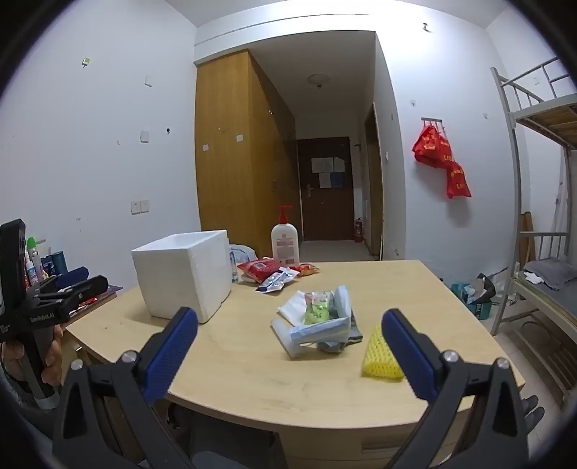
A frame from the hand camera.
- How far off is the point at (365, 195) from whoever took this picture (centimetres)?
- 354.3 cm.
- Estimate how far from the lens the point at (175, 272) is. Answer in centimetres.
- 38.6 cm.
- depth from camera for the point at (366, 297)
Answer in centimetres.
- 48.0 cm.
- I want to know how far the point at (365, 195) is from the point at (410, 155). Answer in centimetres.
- 213.2 cm.
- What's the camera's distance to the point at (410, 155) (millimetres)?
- 1444 mm.
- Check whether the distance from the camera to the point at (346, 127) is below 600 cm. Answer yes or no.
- Yes.
